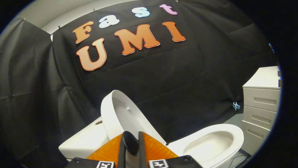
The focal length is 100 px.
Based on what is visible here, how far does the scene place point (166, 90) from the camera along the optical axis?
0.909m

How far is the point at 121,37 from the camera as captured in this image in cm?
89.2

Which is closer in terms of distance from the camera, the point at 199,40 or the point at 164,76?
the point at 164,76

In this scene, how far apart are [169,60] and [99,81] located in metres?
0.682

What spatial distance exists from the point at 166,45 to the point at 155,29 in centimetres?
23.2

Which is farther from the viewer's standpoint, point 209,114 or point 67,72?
point 209,114

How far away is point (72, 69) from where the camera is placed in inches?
34.11

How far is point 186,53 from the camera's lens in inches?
38.39

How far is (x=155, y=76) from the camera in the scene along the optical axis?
90.4cm

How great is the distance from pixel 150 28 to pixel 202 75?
774 millimetres

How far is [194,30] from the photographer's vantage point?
104.5 cm

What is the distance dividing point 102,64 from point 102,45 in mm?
237

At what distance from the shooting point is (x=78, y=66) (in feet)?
2.827

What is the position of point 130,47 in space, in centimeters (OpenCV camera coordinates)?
(-16.2, -39.3, 89.2)

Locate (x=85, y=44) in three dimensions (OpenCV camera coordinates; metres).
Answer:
(-0.639, -0.500, 0.862)

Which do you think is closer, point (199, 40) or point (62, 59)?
point (62, 59)

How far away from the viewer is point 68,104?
0.778 m
